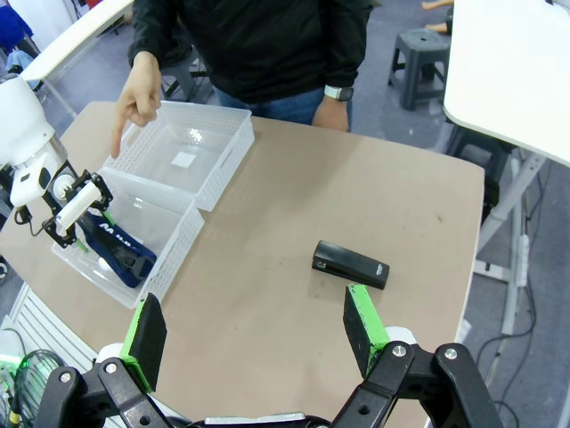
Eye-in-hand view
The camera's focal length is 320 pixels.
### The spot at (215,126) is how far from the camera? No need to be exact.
68 centimetres

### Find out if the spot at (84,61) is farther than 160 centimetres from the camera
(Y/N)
Y

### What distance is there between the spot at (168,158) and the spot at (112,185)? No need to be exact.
15 centimetres

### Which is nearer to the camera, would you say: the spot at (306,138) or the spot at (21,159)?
the spot at (21,159)

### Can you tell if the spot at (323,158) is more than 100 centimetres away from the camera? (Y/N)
N

